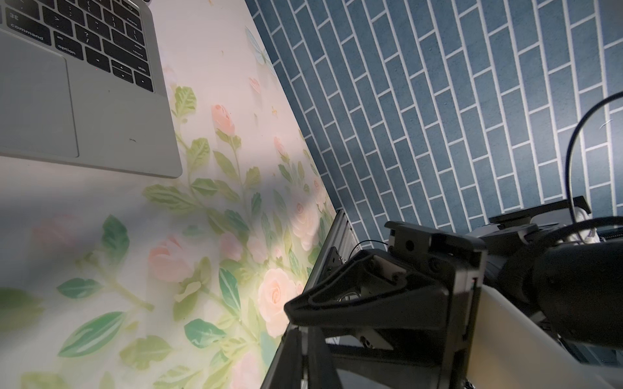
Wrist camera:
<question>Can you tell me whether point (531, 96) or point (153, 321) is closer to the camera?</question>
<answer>point (153, 321)</answer>
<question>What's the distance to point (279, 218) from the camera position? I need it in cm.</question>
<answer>approximately 38.7 centimeters</answer>
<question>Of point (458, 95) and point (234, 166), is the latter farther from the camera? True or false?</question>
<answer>false</answer>
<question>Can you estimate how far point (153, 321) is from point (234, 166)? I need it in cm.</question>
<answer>approximately 20.6 centimeters</answer>
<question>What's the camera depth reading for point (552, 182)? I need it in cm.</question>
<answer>approximately 51.9 centimeters</answer>
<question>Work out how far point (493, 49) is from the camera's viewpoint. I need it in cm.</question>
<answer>approximately 47.0 centimeters</answer>
